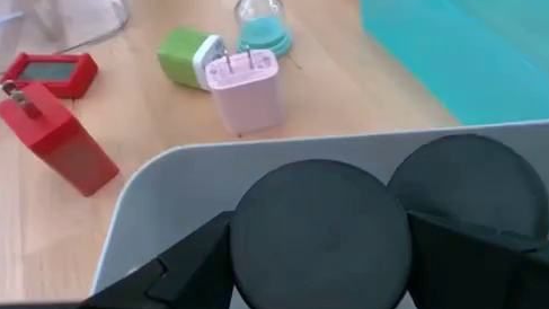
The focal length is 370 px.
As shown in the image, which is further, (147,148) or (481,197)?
(147,148)

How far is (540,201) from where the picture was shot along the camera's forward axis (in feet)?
0.34

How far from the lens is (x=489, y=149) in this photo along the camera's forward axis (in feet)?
0.37

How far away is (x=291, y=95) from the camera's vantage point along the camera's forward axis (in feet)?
0.86

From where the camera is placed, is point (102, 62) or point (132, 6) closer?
point (102, 62)

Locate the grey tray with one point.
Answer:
(151, 178)

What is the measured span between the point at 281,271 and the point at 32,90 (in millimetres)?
199

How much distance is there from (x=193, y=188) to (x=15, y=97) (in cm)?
12.3

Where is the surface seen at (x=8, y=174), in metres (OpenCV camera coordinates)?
(-0.179, 0.013, 0.249)

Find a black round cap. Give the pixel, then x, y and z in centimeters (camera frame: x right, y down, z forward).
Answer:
(319,245), at (1.0, 2.1, 8.4)

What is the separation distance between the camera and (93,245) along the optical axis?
8.28 inches

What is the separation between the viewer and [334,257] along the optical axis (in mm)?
82

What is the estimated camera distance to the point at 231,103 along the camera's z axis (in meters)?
0.22

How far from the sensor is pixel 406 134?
5.22 inches

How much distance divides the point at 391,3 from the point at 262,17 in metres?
0.09

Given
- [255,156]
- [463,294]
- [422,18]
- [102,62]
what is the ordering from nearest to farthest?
[463,294] → [255,156] → [422,18] → [102,62]

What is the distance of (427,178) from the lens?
114 millimetres

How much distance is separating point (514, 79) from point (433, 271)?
148 mm

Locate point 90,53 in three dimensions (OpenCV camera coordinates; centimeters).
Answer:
(-15.7, -8.6, 31.9)
